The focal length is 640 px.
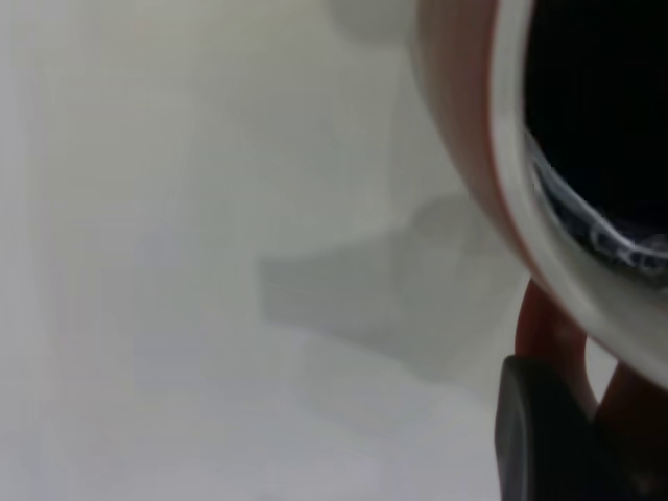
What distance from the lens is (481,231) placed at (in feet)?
0.597

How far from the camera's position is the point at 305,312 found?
0.202 meters

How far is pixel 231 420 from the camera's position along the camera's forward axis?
8.86 inches

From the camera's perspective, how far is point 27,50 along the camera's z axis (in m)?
0.180

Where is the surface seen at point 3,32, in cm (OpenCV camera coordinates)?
(-9.4, -6.3, 17.9)

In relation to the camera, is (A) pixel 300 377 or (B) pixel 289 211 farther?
(A) pixel 300 377

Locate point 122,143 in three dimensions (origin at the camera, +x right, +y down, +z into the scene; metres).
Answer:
(-0.064, -0.033, 0.187)

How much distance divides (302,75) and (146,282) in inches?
3.33

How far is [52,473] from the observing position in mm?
251

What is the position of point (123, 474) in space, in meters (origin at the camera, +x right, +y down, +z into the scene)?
(-0.082, 0.082, 0.244)

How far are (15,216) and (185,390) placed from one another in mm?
79

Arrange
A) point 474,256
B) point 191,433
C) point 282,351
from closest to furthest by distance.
point 474,256
point 282,351
point 191,433

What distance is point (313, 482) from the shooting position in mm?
231

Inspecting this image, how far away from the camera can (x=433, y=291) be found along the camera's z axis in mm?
192

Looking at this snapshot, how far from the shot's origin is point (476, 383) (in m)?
0.203

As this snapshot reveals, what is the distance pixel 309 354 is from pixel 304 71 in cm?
9.0

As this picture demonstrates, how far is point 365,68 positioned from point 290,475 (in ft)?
0.477

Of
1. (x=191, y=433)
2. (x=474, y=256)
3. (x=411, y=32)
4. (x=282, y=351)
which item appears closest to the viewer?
(x=411, y=32)

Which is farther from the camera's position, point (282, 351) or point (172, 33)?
point (282, 351)

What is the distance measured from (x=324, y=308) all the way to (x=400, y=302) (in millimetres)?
24

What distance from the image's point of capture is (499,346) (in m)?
0.196

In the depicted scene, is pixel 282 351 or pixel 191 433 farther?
pixel 191 433

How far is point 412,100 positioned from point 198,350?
0.108 m
